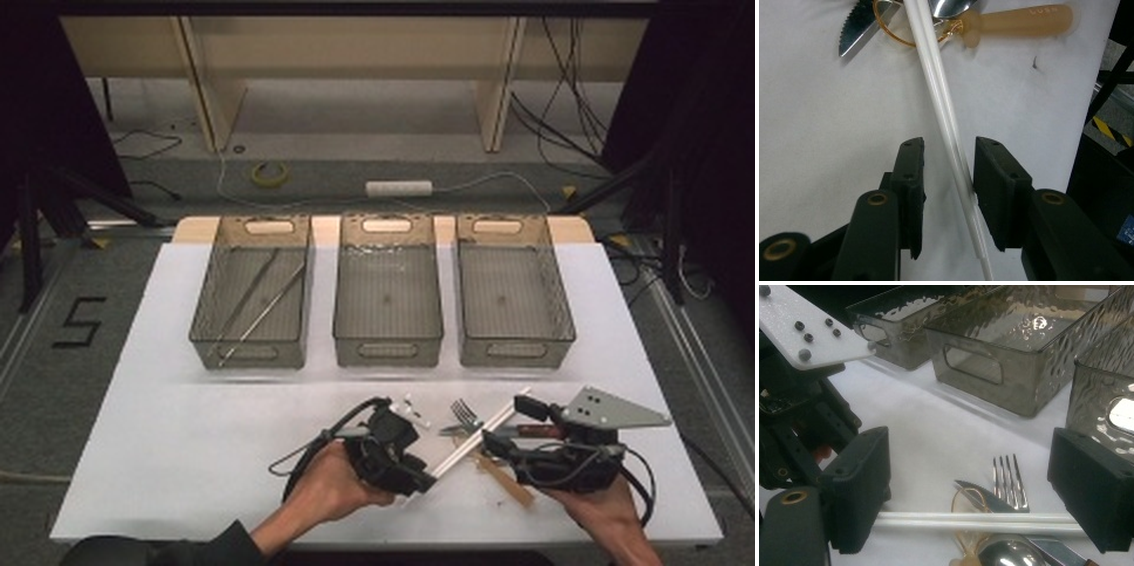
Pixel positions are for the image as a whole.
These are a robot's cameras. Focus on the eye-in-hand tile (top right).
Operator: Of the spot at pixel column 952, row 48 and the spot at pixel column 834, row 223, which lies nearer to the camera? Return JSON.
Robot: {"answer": "spot at pixel column 834, row 223"}
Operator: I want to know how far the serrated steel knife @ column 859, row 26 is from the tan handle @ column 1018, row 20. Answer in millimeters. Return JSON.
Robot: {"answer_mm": 91}
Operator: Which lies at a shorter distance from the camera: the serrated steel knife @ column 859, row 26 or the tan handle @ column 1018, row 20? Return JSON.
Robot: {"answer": "serrated steel knife"}
